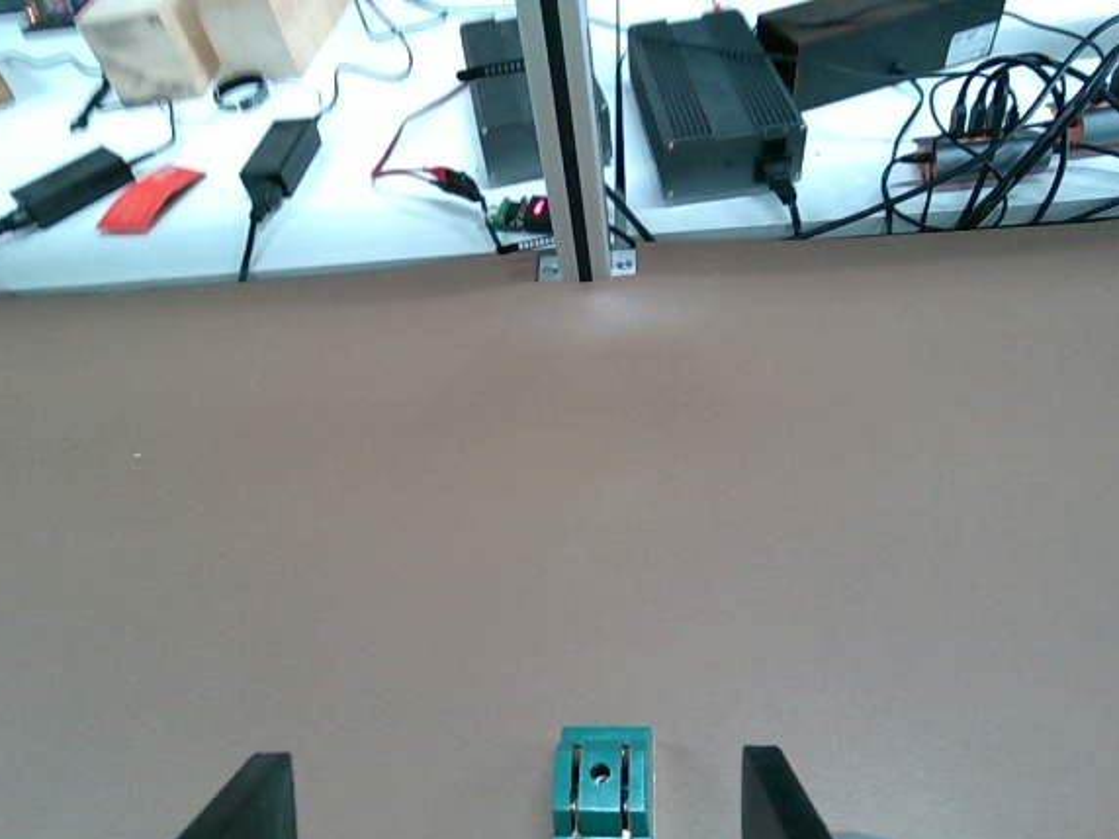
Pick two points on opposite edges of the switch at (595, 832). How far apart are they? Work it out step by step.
Actual size ≈ 4.3 cm
Edges: (552, 832), (652, 832)
Size in pixels = 652 - 552 = 100 px
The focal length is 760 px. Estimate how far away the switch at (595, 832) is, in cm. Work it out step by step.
Distance from the camera = focal length · actual size / size in pixels = 760 · 4.3 / 100 = 32.7 cm
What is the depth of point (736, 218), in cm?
62.8
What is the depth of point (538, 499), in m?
0.478
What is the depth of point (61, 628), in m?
0.462
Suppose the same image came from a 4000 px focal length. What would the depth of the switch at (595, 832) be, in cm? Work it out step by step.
Distance from the camera = focal length · actual size / size in pixels = 4000 · 4.3 / 100 = 172.0 cm
